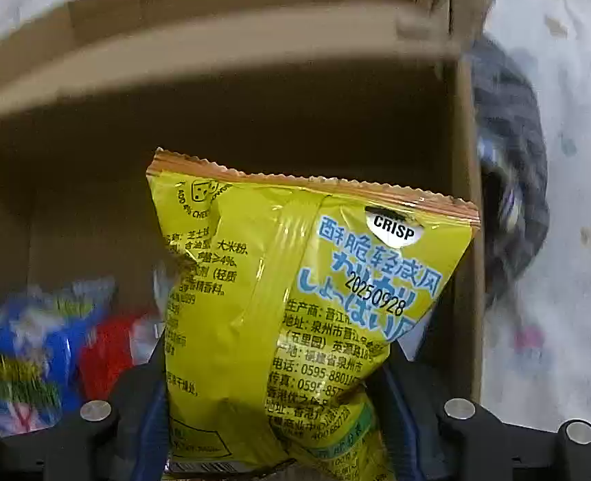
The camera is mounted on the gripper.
1. What's the depth to point x=353, y=152? In m, please.
approximately 0.198 m
2. Estimate the distance between the camera and point x=60, y=239. In m, please.
approximately 0.256 m
3. Which lies at the greater depth: point x=450, y=36 or point x=574, y=222?
point x=574, y=222
